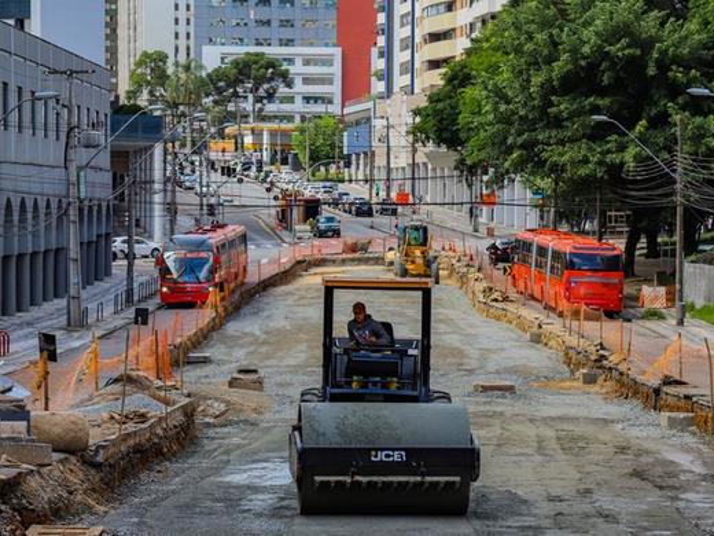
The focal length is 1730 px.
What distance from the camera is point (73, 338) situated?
59208 mm

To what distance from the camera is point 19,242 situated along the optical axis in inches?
2857

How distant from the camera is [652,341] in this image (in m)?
57.4

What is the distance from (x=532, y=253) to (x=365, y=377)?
52547mm

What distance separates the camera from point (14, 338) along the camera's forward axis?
197 ft

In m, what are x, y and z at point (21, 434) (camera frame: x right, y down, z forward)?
(-4.58, 2.27, 23.63)

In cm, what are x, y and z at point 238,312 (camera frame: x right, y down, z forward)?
(-504, 189, 7348)

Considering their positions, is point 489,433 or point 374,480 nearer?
point 374,480

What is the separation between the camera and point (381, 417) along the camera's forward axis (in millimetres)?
22170

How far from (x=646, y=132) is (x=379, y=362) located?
50322 millimetres

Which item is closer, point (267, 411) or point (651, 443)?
point (651, 443)

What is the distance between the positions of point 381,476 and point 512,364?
31.5 metres

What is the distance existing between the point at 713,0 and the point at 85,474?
2197 inches

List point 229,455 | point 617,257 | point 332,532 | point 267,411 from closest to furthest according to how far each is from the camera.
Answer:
1. point 332,532
2. point 229,455
3. point 267,411
4. point 617,257

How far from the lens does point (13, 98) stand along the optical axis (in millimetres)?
72372

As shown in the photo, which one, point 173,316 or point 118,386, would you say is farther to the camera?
point 173,316

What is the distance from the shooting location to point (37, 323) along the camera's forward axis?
67418 millimetres

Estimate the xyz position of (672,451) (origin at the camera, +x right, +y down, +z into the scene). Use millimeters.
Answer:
(5799, 3373, 31812)

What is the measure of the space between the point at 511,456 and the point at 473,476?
8.62 meters

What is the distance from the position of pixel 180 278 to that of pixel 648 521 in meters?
50.7

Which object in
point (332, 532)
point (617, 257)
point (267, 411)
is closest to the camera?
point (332, 532)

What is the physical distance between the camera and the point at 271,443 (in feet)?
107

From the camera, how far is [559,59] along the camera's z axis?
76.4 m
